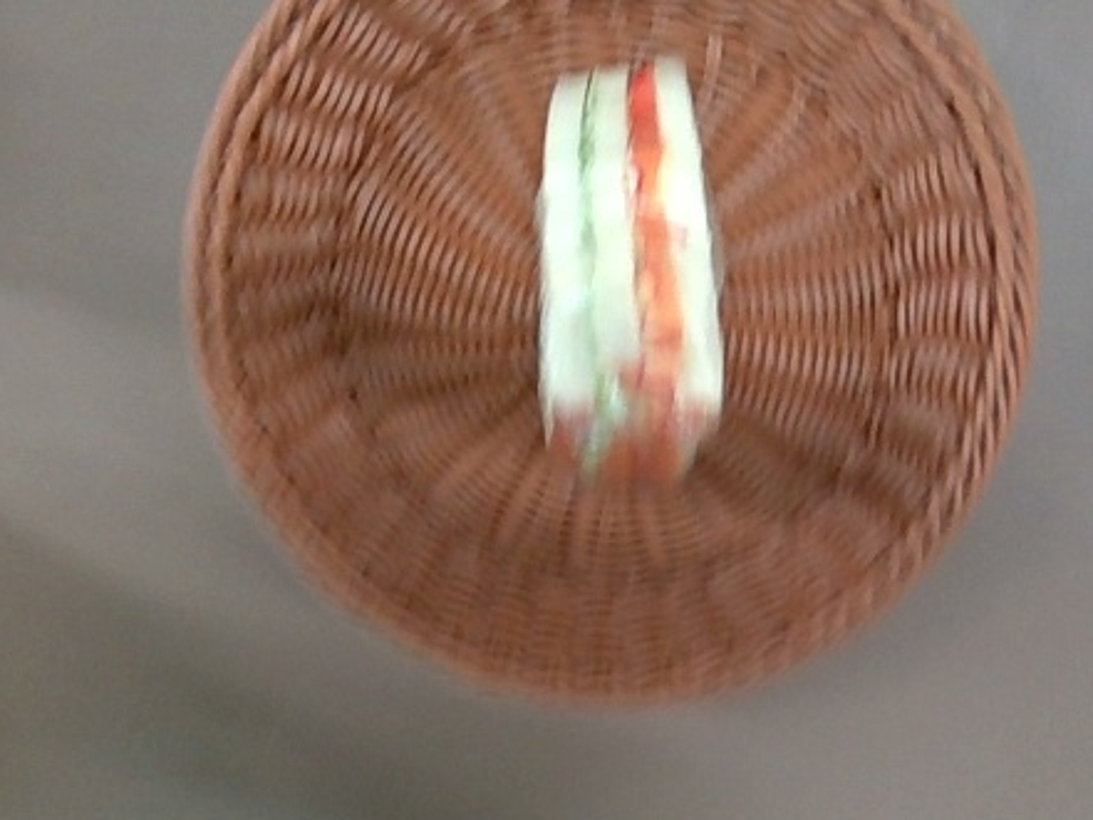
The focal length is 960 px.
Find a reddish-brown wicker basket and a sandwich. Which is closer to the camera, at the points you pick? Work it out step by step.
Reddish-brown wicker basket: at (330, 432), depth ≈ 38.4 cm
Sandwich: at (628, 271), depth ≈ 27.7 cm
Depths: 27.7 < 38.4
Closer: sandwich
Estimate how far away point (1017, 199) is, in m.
0.315
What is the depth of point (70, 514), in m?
0.423
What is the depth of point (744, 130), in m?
0.348
